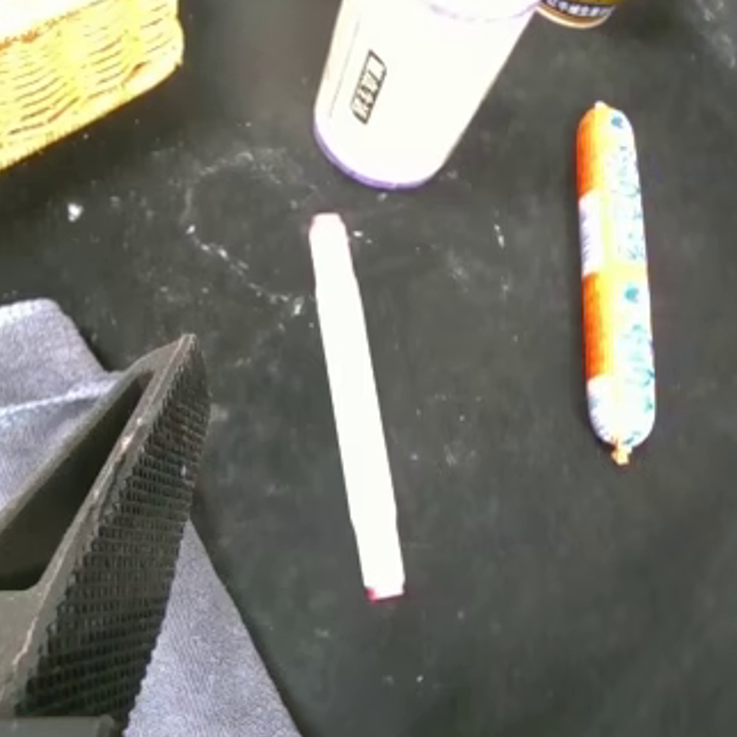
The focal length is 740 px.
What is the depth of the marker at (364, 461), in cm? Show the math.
Real span ~ 15.6 cm
Opposite edges: (325, 213), (386, 597)
Span in pixels = sqrt((386 - 325)**2 + (597 - 213)**2) = 389 px
Distance = focal length * real span / span in pixels = 740 * 15.6 / 389 = 29.7 cm
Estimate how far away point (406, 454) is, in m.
0.292
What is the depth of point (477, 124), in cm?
35.6
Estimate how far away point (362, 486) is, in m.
0.275
